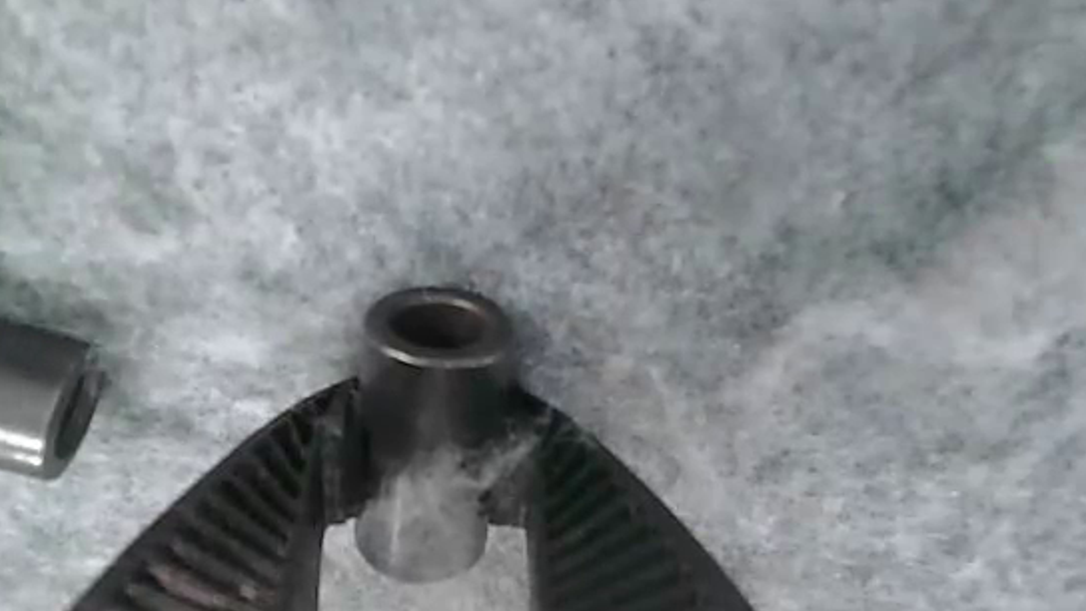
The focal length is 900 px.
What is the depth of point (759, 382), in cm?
11.7
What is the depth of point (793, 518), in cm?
12.7
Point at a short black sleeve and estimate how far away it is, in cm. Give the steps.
Location: (426, 496)
Edge pixels: (446, 577), (458, 288)
Apparent size = sqrt((458 - 446)**2 + (577 - 288)**2) = 289 px
Physical size ~ 3.7 cm
Distance from the camera = focal length * physical size / apparent size = 900 * 3.7 / 289 = 11.5 cm
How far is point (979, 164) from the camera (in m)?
0.103
